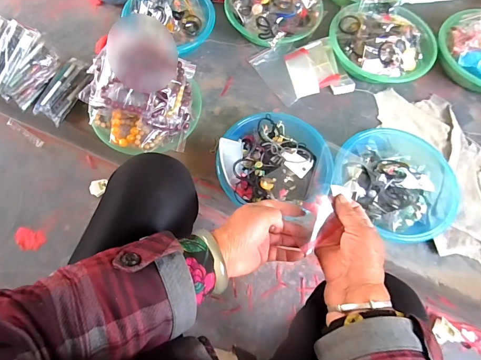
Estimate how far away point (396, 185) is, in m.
0.625
